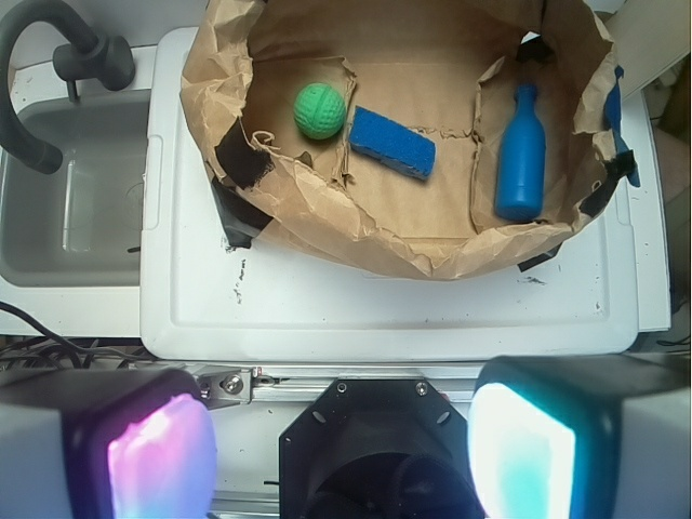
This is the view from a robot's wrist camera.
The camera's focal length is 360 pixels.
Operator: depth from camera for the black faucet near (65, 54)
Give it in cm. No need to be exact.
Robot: Its depth is about 28 cm.
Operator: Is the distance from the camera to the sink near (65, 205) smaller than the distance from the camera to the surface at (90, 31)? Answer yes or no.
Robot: no
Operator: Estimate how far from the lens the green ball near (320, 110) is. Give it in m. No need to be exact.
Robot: Looks like 0.26 m.
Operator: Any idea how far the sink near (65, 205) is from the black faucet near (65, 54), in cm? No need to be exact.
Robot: I'd say 14 cm.
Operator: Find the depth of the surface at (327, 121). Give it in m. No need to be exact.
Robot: It's 0.26 m away.
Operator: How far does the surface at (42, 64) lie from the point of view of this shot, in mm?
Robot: Depth: 328 mm.
